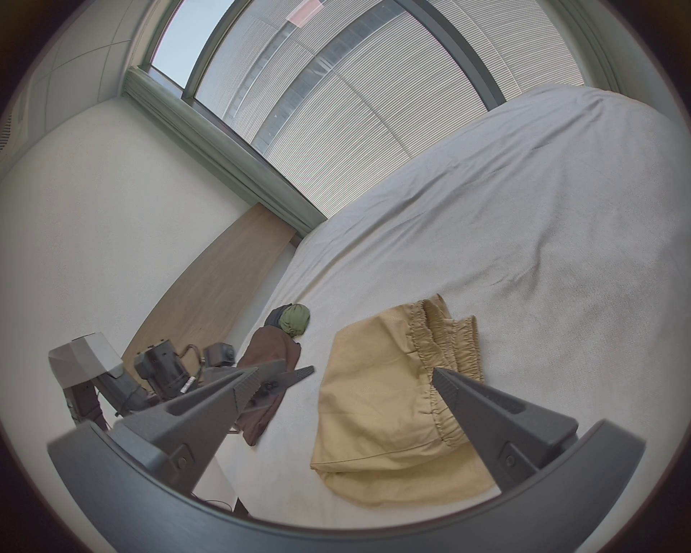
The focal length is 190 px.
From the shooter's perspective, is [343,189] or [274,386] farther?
[343,189]

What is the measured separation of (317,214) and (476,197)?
1175mm

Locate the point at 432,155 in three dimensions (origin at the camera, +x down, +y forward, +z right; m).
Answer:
(-0.553, 0.711, 0.398)

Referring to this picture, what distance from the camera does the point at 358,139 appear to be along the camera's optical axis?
39.78 inches

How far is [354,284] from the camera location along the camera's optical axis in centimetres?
48.6

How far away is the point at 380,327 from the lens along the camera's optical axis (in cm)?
28.6

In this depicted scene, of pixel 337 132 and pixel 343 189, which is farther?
pixel 343 189

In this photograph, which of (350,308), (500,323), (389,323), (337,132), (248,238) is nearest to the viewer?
(500,323)

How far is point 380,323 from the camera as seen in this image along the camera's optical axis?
28.9 cm

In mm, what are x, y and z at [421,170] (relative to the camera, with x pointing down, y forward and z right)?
(-446, 683, 319)

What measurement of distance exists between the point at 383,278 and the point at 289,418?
1.217 feet

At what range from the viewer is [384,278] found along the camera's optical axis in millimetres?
412

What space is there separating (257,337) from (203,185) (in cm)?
128.1

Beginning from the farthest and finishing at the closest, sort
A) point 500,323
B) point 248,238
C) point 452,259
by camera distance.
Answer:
point 248,238 > point 452,259 > point 500,323

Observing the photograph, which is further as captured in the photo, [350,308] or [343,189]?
[343,189]

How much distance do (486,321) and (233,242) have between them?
50.62 inches

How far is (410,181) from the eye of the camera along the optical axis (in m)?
0.68

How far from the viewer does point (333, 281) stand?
58.6cm

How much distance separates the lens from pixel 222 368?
0.563ft

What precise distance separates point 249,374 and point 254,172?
4.673 ft

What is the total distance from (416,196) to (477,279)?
1.336 feet

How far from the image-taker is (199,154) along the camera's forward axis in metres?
1.04

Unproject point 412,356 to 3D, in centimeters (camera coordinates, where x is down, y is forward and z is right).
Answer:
(9.7, 21.2, 8.4)
